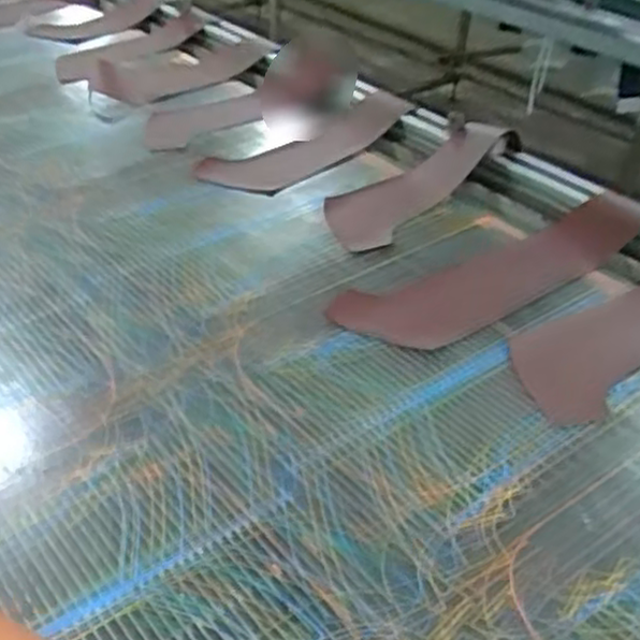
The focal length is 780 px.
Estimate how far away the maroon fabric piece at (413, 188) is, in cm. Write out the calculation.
Edge pixels: (332, 234), (518, 135)
Real size ≈ 30.2 cm
Size in the image = √((518 − 332)² + (234 − 135)²) = 211 px
Distance from the camera = focal length × real size ÷ size in the image = 780 × 30.2 ÷ 211 = 111.6 cm
